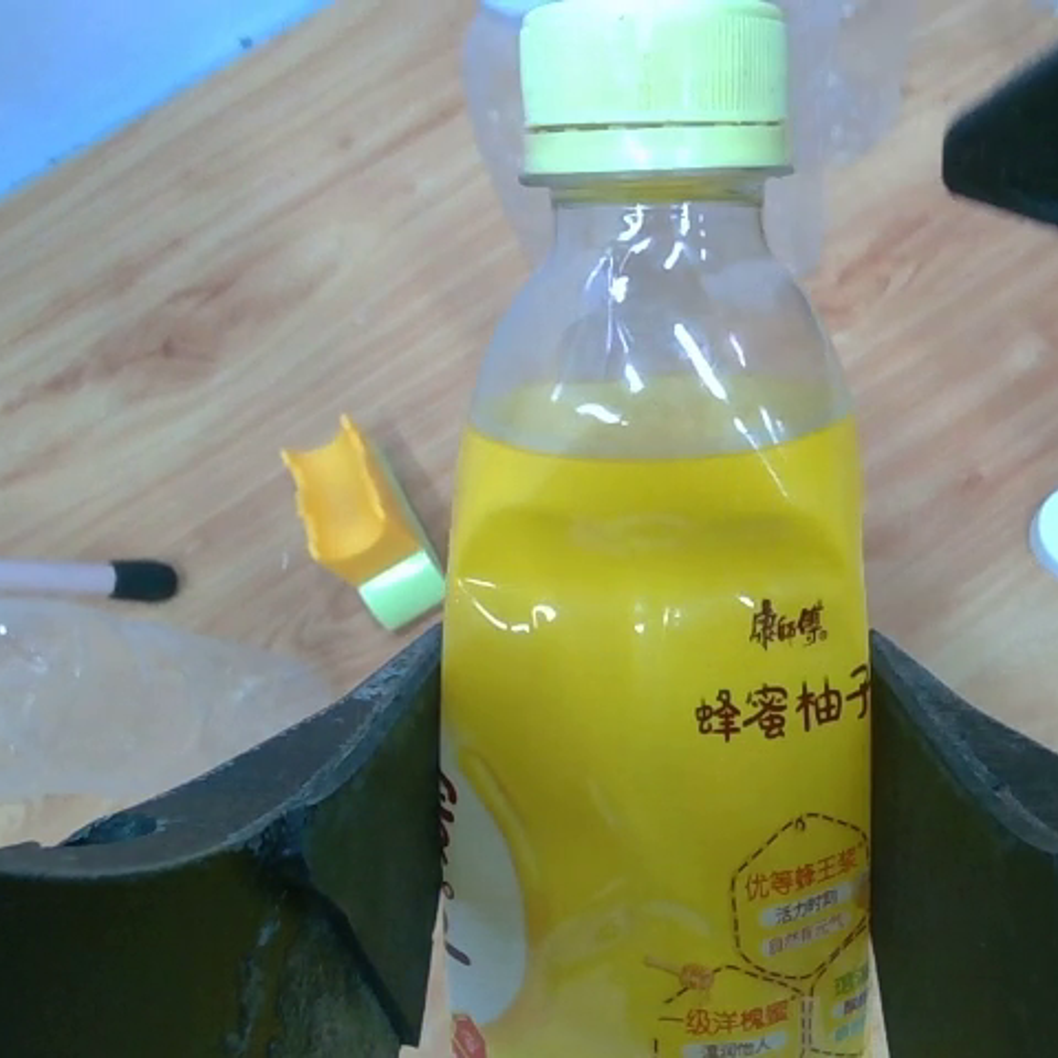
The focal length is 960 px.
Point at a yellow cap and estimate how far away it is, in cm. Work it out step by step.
Location: (655, 76)
Edge pixels: (523, 89), (785, 82)
Size in pixels = √((785 − 523)² + (89 − 82)²) = 262 px
True size ≈ 2.8 cm
Distance = focal length × true size ÷ size in pixels = 960 × 2.8 ÷ 262 = 10.3 cm
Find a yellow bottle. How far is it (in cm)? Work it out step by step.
Location: (655, 748)
Edge pixels: (455, 529), (858, 529)
Size in pixels = 858 − 455 = 403 px
True size ≈ 4.8 cm
Distance = focal length × true size ÷ size in pixels = 960 × 4.8 ÷ 403 = 11.4 cm
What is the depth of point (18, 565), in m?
0.379
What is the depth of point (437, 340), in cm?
45.8
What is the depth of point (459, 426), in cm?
44.0
